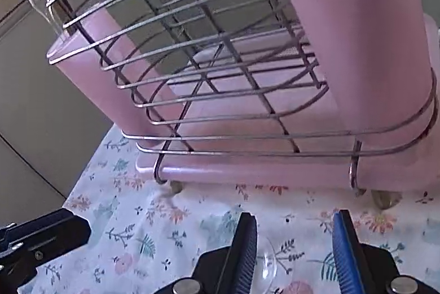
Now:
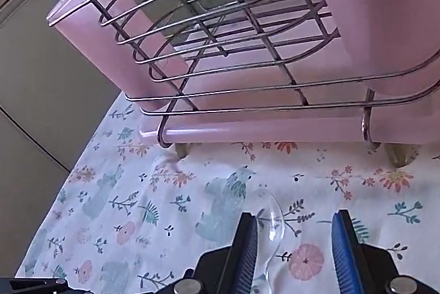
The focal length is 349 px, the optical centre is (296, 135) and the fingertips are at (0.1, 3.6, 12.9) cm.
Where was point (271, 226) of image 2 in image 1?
[264, 264]
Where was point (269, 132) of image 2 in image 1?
[262, 175]
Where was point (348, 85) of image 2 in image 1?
[338, 138]
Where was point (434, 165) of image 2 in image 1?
[417, 209]
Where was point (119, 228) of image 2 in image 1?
[116, 259]
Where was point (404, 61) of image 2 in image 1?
[391, 117]
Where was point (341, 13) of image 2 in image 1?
[333, 75]
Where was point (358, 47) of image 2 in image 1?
[348, 105]
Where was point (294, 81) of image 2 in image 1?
[287, 131]
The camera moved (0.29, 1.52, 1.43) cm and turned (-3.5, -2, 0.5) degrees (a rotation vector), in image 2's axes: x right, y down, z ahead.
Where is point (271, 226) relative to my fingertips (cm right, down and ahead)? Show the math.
Same point in image 1: (264, 264)
Lens distortion: too large to triangulate
Estimated depth ≈ 21.0 cm
Right of the camera = (x - centre x) * depth / focal length = (271 - 296) * 21.0 / 349 = -1.5 cm
Down from the camera = (y - centre y) * depth / focal length = (226 - 135) * 21.0 / 349 = 5.5 cm
Offset = (right, down, depth) - fingertips = (-1.5, 5.5, 21.0) - (0.1, 3.6, 12.9) = (-1.6, 1.9, 8.1) cm
Is that point where the fingertips would close? no
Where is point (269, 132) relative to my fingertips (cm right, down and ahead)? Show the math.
Same point in image 1: (262, 175)
Lens distortion: small
With the camera's turn undone = (262, 175) rotated by (3.5, 2, -0.5) degrees = (275, 154)
Shift in y = 154 - 132 = 22 px
Pixels from centre = 154 - 135 = 19 px
Depth = (focal length * move down - pixels from centre * move ahead) / shift = (349 * 1.52 - 19 * 1.43) / 22 = (530.48 - 27.17) / 22 = 503.31 / 22 = 22.9 cm
Right of the camera = (x - centre x) * depth / focal length = (269 - 296) * 22.9 / 349 = -1.8 cm
Down from the camera = (y - centre y) * depth / focal length = (132 - 135) * 22.9 / 349 = -0.2 cm
Offset = (right, down, depth) - fingertips = (-1.8, -0.2, 22.9) - (0.1, 3.6, 12.9) = (-1.9, -3.8, 10.0) cm
Is that point where the fingertips would close? no
